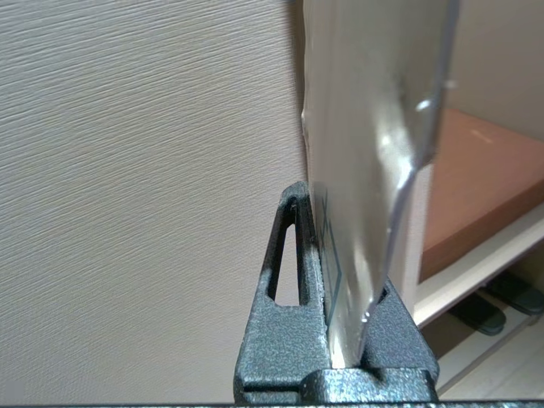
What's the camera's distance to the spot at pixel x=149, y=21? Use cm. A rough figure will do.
Close to 12 cm.
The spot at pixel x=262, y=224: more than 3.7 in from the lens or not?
Yes
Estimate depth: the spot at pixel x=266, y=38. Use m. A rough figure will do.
About 0.14 m.
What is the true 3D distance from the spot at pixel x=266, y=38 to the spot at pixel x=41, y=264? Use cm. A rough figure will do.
I get 12 cm.
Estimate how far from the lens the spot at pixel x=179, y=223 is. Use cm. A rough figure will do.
The spot at pixel x=179, y=223 sits about 16 cm away.
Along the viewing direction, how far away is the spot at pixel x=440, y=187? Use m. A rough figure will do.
The spot at pixel x=440, y=187 sits about 0.69 m away.
